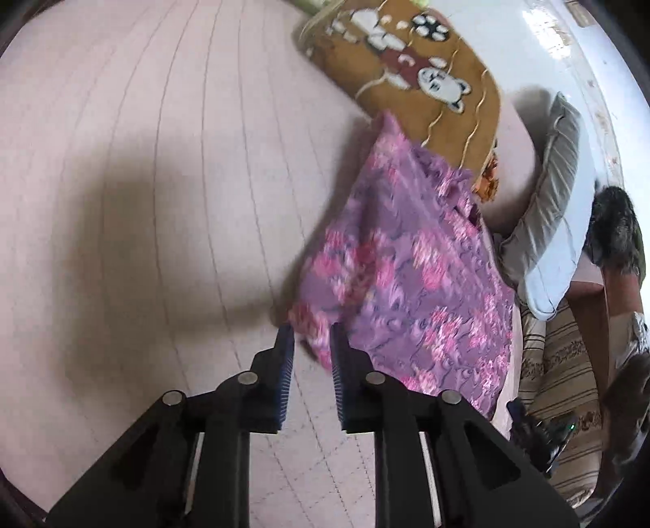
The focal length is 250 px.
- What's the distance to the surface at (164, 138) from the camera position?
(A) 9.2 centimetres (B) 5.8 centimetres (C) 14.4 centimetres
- C
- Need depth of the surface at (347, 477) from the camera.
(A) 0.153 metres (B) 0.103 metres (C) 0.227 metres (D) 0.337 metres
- A
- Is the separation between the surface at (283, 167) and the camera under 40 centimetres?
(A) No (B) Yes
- B
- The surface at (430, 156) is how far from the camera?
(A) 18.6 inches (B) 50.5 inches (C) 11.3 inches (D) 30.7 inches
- C
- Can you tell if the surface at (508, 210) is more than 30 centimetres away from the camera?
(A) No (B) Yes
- B
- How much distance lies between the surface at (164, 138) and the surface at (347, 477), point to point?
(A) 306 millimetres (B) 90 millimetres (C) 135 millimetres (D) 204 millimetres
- A
